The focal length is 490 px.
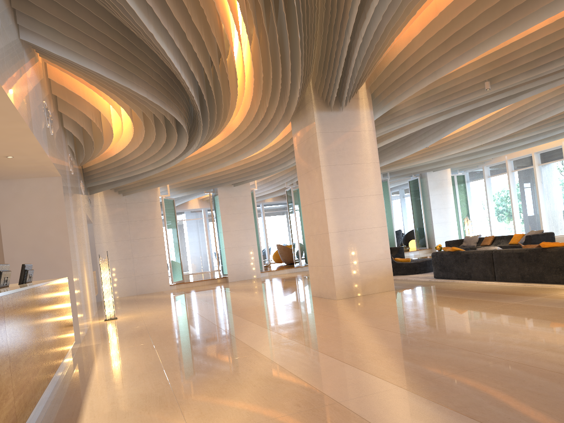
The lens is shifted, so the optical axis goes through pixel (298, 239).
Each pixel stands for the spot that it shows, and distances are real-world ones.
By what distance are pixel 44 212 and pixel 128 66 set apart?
8.82ft

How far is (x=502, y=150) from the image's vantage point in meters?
17.3

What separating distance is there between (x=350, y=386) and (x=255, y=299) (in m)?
7.33

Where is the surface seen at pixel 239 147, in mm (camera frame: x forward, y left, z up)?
(12381, 1511, 2327)

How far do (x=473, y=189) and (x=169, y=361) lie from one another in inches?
782

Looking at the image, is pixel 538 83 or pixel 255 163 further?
pixel 255 163

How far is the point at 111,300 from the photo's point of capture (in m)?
10.4

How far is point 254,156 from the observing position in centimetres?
1505

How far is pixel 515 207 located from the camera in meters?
20.1

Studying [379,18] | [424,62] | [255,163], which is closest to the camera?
[379,18]

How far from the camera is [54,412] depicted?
13.0 ft

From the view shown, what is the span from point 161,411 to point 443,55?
6.51m

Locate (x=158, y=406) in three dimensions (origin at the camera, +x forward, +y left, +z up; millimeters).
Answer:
(3799, 1089, -1299)

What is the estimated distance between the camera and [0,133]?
4.96 meters

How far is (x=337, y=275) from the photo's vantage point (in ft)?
29.8

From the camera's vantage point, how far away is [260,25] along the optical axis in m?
8.55

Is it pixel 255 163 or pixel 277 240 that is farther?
pixel 277 240

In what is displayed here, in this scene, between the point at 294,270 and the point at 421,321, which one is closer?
the point at 421,321

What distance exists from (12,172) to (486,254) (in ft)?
25.7

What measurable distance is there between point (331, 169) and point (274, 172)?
23.8 feet

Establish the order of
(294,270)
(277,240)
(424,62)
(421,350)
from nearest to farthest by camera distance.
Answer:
(421,350)
(424,62)
(294,270)
(277,240)

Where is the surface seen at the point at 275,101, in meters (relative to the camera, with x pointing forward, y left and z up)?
(9.02, 0.43, 2.55)

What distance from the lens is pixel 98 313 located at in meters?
12.0
